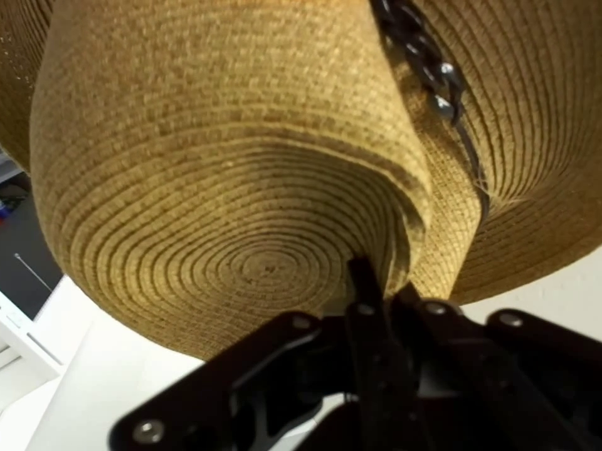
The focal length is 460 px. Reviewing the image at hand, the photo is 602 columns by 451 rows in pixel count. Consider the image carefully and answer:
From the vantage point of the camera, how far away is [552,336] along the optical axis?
0.369 feet

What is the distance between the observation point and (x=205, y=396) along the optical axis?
92mm

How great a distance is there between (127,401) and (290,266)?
1.249 meters

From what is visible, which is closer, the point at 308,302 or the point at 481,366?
the point at 481,366

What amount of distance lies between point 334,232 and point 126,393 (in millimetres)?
1296

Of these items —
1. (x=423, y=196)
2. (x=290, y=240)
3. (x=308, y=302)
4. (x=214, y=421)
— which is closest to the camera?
(x=214, y=421)

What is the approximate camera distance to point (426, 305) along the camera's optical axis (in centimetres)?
12.8

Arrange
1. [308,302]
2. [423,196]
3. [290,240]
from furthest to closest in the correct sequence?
1. [308,302]
2. [290,240]
3. [423,196]

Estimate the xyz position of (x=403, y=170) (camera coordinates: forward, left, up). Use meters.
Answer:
(0.133, -0.030, 0.016)

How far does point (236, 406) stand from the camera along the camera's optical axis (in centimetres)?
9.3

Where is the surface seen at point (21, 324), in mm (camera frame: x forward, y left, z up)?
(983, 603, -214)

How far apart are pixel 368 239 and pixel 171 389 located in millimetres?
85

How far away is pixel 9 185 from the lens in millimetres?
2036

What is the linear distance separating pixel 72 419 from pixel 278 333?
1.291 m

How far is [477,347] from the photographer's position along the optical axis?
0.333 ft

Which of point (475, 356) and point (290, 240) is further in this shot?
point (290, 240)

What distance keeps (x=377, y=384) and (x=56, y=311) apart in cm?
148.4

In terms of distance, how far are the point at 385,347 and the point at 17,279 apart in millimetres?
1877

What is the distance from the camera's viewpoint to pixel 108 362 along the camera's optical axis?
1357mm

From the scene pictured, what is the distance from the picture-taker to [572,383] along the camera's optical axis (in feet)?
0.350

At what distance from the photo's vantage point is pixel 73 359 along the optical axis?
1346mm

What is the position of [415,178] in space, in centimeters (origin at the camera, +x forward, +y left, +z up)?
(13.5, -3.3, 1.4)

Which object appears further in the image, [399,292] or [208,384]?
[399,292]
